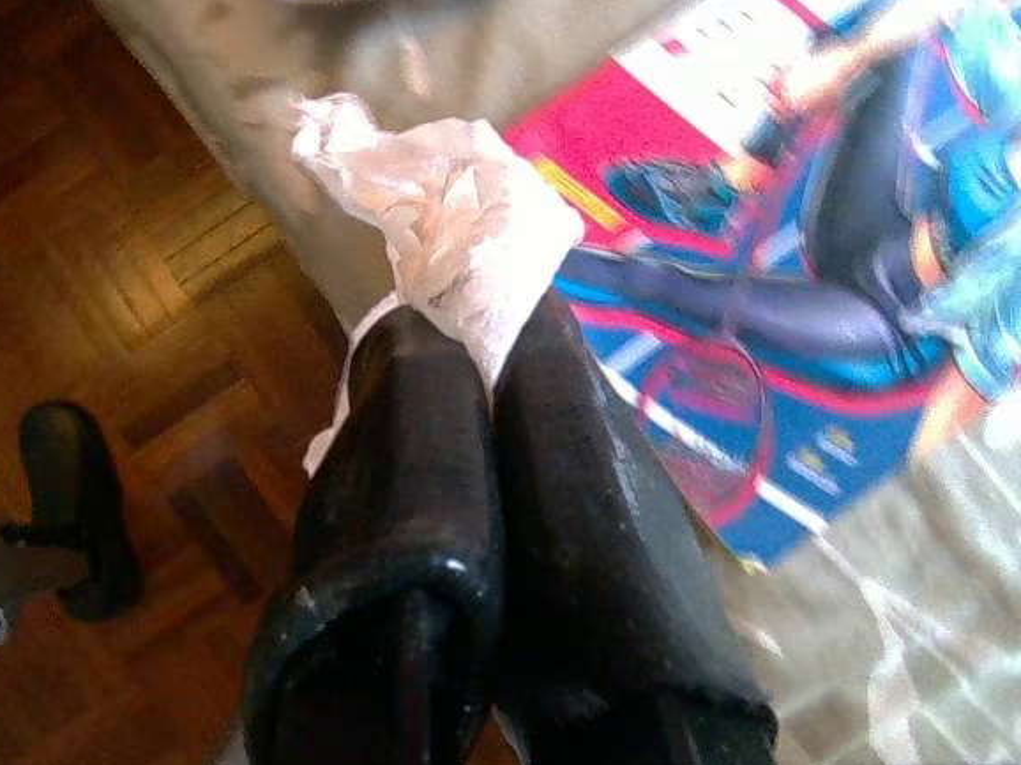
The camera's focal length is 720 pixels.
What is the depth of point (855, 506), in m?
0.221
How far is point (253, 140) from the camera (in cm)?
25.0
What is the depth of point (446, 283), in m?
0.079
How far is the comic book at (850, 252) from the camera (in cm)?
21.3
